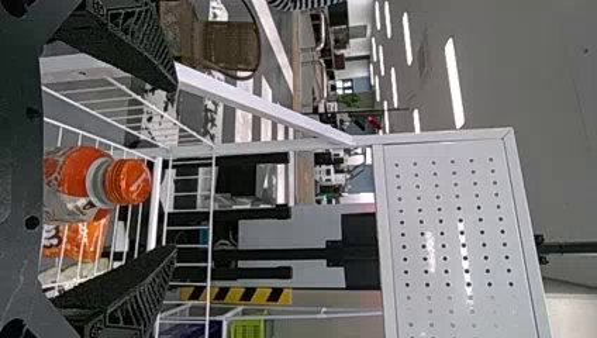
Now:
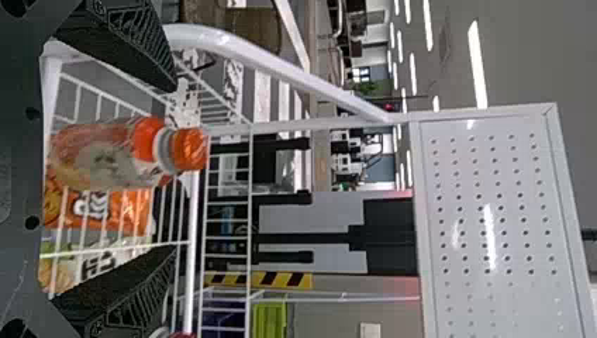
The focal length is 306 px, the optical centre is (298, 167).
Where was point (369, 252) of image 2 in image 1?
[347, 268]
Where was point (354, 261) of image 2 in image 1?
[332, 276]
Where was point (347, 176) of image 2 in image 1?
[330, 187]
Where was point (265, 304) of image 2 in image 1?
[243, 322]
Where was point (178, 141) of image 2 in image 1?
[113, 174]
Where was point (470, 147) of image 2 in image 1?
[432, 170]
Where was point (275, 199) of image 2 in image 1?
[252, 213]
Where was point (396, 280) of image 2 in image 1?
[376, 294]
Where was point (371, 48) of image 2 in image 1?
[353, 61]
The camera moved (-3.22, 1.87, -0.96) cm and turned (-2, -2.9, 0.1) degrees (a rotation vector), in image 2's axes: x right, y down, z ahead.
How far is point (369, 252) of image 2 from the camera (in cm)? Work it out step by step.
Match in image 1: (347, 268)
Lens distortion: small
Corrected for the turn = (347, 268) rotated by (2, 2.9, -0.1) degrees = (363, 257)
Shift in x = 363 − 369 = -6 px, too small to triangulate
Estimated depth ≈ 132.6 cm
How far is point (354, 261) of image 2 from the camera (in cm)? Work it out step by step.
Match in image 1: (332, 276)
Lens distortion: small
Corrected for the turn = (332, 276) rotated by (2, 2.9, -0.1) degrees = (347, 265)
Shift in x = 347 − 354 = -7 px, too small to triangulate
Estimated depth ≈ 197.8 cm
